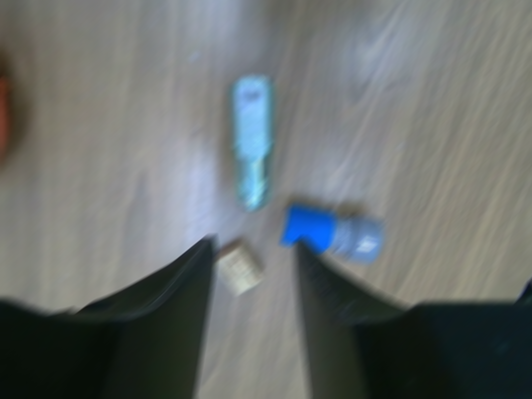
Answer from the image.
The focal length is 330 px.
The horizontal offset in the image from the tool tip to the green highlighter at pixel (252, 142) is 0.4 cm to the left.
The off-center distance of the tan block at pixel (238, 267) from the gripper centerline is 1.5 cm to the left.
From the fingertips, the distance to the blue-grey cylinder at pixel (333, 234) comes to 8.1 cm.
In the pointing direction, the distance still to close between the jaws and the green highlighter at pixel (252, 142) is 8.0 cm.
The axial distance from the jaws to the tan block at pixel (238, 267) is 3.4 cm.
